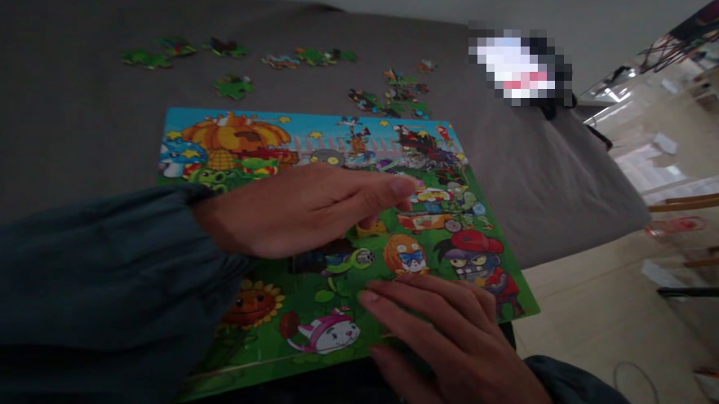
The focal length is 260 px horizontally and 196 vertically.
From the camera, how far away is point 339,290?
203mm

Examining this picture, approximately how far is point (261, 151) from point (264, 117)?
57 millimetres

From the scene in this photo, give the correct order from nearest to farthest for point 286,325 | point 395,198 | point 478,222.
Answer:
point 395,198 < point 286,325 < point 478,222

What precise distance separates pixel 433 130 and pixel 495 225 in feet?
0.555

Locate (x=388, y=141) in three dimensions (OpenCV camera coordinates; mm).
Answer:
(33, -90, 295)

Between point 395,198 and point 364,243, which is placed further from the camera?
point 364,243

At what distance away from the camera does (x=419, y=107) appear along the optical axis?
0.340 metres

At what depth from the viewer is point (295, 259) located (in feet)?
0.691

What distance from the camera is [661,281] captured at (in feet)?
3.857

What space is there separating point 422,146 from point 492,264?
186mm

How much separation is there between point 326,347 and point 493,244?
0.615 feet

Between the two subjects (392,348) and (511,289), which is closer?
(392,348)

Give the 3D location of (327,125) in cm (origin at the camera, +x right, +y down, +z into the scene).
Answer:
(-3.3, -11.0, 29.2)

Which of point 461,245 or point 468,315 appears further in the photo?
point 461,245

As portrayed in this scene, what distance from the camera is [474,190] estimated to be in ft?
0.923

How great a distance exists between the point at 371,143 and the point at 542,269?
3.954 feet

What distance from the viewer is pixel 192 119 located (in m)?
0.264

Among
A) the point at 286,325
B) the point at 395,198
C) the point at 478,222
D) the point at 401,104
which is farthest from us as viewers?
the point at 401,104

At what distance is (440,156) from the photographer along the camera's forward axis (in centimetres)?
29.9

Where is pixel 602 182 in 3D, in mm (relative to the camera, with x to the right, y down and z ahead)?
(342, -36, 336)

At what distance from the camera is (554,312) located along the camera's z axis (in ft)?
3.140

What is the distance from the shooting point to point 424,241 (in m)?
0.235

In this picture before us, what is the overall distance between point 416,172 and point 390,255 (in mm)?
123
